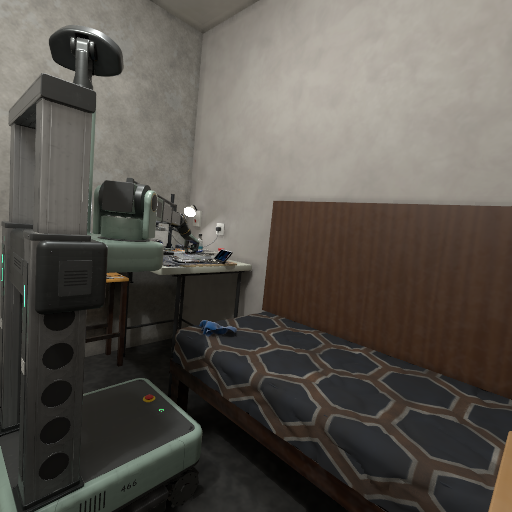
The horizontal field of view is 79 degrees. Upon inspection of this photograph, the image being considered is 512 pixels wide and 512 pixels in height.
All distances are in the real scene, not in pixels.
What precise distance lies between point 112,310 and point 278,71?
6.131 ft

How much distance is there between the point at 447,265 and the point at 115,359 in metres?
2.02

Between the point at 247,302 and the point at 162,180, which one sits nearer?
the point at 247,302

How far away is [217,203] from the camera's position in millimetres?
2239

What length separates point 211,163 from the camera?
228.7cm

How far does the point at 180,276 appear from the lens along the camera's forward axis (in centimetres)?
163.2

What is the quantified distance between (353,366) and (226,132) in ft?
5.64

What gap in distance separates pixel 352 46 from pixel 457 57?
50.4 centimetres

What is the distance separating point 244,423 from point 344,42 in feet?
5.88

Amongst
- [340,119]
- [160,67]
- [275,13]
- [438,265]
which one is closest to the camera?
[438,265]

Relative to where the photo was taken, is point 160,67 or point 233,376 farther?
point 160,67

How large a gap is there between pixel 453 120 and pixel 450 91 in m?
0.12

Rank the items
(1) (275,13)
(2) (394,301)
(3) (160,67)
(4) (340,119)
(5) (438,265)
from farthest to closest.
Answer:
(3) (160,67) > (1) (275,13) > (4) (340,119) > (2) (394,301) > (5) (438,265)

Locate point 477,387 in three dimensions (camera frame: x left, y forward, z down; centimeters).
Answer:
(-83.3, 115.9, 49.4)

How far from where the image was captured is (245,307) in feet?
6.69

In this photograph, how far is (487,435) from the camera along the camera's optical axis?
861mm

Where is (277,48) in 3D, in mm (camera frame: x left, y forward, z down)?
(-128, 1842, -1240)

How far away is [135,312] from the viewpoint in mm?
2286

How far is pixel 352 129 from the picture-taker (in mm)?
1512

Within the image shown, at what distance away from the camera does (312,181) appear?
1673mm

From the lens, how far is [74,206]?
730 millimetres

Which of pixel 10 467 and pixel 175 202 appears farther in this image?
pixel 175 202

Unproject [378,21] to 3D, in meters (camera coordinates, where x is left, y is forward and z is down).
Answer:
(-0.565, 1.421, -1.081)
